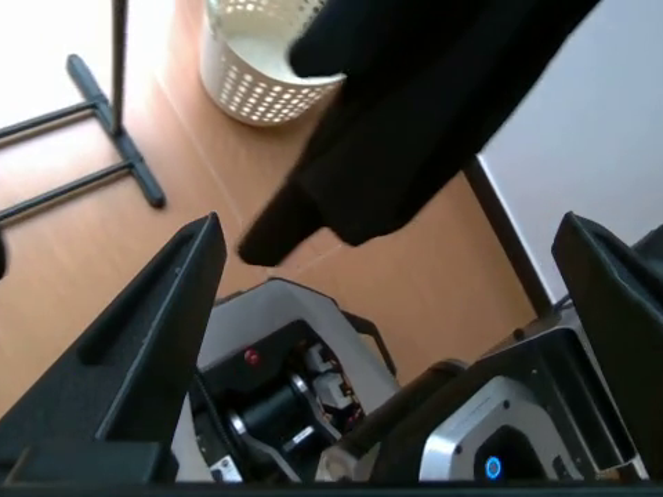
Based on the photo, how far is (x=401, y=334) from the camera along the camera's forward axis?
136.7cm

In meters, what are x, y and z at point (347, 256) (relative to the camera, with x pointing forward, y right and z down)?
(1.346, 0.051, 0.023)

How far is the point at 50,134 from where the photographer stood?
1.071 meters

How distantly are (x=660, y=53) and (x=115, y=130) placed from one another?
126.3cm

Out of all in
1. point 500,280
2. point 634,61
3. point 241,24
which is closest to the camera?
point 634,61

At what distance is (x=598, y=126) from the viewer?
1154 mm

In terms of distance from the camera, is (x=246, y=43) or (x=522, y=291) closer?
(x=246, y=43)

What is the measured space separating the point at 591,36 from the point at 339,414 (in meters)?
1.123

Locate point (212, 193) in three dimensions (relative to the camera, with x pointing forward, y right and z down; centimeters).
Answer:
(120.6, -30.9, -14.3)

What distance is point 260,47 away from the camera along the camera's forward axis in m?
1.320

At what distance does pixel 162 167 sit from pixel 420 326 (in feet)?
2.849

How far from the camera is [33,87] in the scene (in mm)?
1069

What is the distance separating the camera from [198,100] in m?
1.232

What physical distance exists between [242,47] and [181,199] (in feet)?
1.582

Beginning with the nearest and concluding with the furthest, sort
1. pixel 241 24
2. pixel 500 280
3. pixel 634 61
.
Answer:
pixel 634 61, pixel 241 24, pixel 500 280

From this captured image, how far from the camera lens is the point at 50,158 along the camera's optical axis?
1.062 metres

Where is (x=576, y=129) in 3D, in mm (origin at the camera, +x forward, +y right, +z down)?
(1208, 684, -333)

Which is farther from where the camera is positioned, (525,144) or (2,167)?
(525,144)

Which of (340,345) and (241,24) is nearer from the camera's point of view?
(340,345)

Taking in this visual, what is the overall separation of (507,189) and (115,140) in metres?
1.178

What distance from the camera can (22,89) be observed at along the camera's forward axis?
105.9 cm

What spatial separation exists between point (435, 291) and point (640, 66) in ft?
2.687

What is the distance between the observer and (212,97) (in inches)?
47.98
